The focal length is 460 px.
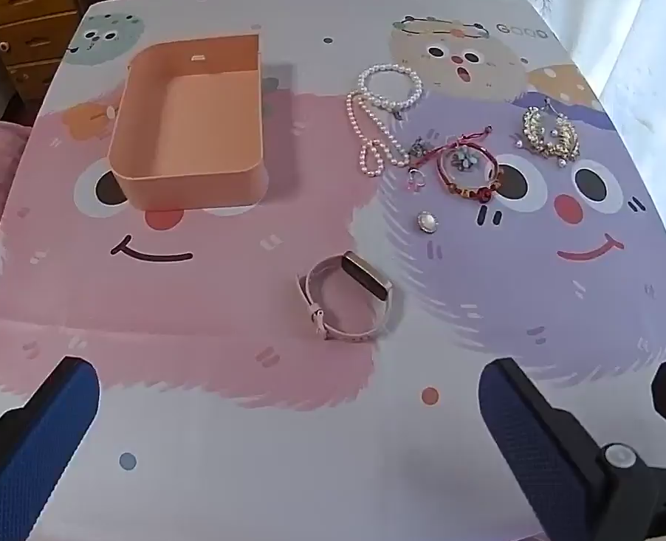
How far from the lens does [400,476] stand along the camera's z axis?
0.946ft

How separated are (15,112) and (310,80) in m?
1.348

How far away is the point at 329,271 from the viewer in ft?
1.157

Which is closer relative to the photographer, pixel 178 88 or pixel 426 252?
pixel 426 252

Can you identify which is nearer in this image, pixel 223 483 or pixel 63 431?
pixel 63 431

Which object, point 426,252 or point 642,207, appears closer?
point 426,252

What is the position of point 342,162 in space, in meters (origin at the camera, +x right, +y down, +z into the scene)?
(0.010, -0.097, 0.400)

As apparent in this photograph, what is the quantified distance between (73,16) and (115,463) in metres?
1.196

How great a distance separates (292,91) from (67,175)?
243mm

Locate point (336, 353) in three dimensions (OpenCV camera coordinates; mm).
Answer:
(3, 60, 324)

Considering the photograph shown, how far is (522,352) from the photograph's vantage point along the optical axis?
333mm

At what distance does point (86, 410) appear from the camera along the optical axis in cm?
10.0

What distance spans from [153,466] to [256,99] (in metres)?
0.347

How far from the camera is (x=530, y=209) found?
0.394 metres

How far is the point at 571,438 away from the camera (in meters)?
0.081

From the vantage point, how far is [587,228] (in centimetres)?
38.9

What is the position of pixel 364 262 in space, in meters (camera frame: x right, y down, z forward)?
(0.023, -0.006, 0.331)

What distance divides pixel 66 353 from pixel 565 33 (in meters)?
0.704

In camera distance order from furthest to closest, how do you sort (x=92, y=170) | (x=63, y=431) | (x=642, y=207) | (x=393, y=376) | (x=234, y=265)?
(x=642, y=207) > (x=92, y=170) > (x=234, y=265) > (x=393, y=376) > (x=63, y=431)

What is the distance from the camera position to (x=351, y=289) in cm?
34.7

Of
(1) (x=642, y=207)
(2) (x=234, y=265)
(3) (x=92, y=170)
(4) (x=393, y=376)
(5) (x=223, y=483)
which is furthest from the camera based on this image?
(1) (x=642, y=207)

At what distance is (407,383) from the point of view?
1.043 ft

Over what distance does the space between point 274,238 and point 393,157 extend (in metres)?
0.138
